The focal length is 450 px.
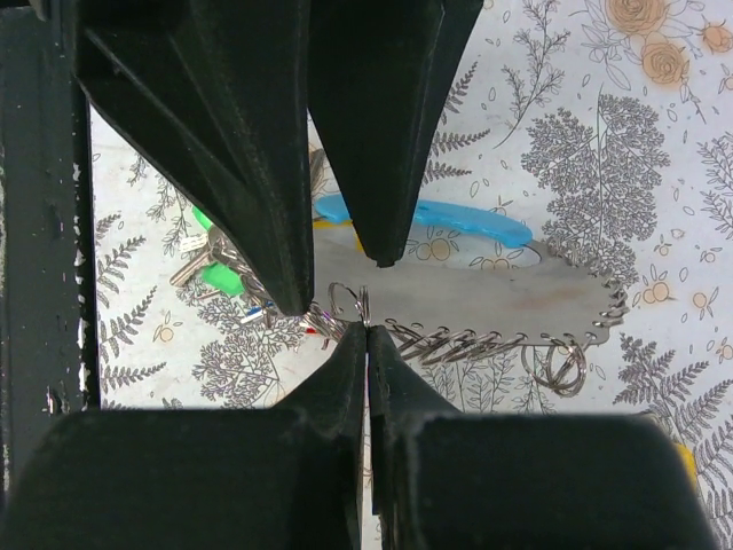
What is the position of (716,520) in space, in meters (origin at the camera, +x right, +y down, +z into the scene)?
(0.194, 0.135, 0.249)

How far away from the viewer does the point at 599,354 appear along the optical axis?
0.255m

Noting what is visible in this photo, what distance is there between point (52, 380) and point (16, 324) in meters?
0.037

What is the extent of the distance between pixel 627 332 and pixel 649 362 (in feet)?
0.070

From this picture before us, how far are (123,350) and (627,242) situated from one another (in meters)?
0.294

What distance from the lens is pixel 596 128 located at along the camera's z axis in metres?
0.267

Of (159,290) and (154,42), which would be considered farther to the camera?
(159,290)

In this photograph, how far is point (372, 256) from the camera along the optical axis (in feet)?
0.477

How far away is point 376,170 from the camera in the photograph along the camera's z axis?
0.126 metres

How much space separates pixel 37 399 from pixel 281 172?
239 millimetres

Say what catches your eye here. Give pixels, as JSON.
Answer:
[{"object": "keyring", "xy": [487, 289]}]

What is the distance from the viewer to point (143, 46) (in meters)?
0.092

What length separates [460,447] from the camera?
33mm

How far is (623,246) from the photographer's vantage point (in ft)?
0.857

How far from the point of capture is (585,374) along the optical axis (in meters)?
0.252

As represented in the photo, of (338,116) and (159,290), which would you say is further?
(159,290)

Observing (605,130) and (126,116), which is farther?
(605,130)

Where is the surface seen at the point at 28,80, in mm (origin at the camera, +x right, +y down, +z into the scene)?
(-197, -115, 255)
